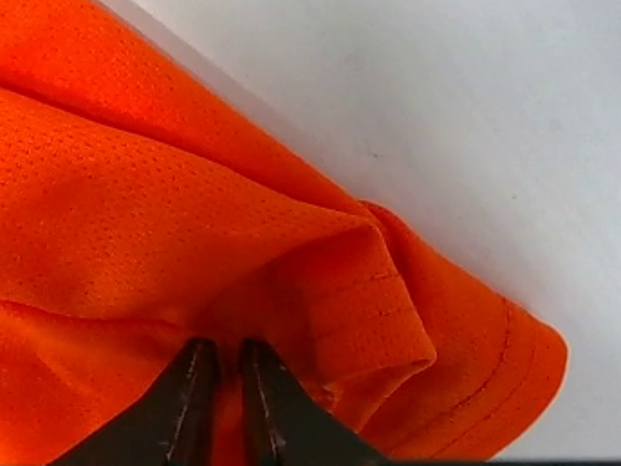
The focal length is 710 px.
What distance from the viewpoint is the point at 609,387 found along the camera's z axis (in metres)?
0.18

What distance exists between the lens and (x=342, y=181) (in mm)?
140

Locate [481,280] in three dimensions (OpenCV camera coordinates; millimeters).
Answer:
(34, 10, 147)

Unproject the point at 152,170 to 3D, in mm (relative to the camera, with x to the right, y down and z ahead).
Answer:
(-26, -10, 116)

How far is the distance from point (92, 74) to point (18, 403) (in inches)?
2.43

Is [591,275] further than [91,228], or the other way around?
[591,275]

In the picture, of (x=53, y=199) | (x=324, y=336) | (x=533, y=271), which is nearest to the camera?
(x=53, y=199)

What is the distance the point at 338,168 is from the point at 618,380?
9.0cm

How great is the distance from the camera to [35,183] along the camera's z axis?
0.11m

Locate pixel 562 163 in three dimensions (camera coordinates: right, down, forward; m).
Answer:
(0.049, -0.014, 0.148)

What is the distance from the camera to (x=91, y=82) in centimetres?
11.4

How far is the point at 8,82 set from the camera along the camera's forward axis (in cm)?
11.1

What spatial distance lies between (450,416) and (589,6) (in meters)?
0.08

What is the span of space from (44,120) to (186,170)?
0.080 ft

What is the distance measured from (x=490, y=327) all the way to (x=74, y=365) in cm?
8.2

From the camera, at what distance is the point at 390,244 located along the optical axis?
0.14m

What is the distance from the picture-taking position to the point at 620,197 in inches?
6.06

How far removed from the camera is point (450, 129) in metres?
0.14

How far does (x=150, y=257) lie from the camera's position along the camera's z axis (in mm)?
121

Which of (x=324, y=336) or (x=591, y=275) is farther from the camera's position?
(x=591, y=275)

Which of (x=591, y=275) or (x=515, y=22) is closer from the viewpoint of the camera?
(x=515, y=22)

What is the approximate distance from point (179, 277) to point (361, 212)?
3.7cm

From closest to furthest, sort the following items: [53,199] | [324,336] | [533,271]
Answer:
[53,199] → [324,336] → [533,271]
